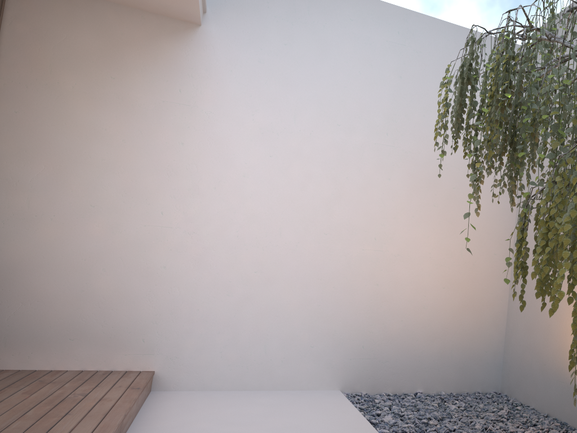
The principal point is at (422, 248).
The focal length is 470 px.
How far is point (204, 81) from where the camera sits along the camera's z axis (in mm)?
3420

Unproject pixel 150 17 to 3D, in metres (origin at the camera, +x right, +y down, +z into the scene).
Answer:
(-1.92, -1.61, 3.30)

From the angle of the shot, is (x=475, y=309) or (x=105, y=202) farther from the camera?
(x=475, y=309)

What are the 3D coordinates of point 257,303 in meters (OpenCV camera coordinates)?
(-1.21, 0.41, 3.51)

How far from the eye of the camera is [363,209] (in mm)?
3846

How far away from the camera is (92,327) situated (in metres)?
3.12

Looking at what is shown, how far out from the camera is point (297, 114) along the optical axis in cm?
367

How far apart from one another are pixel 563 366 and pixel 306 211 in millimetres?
2297

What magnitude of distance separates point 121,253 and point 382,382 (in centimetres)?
213

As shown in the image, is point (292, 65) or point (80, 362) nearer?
point (80, 362)

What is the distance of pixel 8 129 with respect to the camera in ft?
9.77

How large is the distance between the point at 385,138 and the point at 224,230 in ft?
4.76

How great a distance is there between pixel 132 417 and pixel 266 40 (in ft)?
8.92

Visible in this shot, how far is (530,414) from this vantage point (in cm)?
360

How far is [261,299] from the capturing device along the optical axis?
353cm

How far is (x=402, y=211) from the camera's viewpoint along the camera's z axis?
3.97m

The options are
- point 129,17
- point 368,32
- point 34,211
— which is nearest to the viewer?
point 34,211

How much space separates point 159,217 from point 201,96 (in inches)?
36.0

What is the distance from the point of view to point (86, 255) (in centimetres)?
312

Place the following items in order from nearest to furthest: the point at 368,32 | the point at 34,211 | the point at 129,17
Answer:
the point at 34,211 → the point at 129,17 → the point at 368,32

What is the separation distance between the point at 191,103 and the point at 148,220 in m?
0.88

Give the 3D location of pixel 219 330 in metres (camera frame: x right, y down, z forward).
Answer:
(-1.45, 0.59, 3.41)
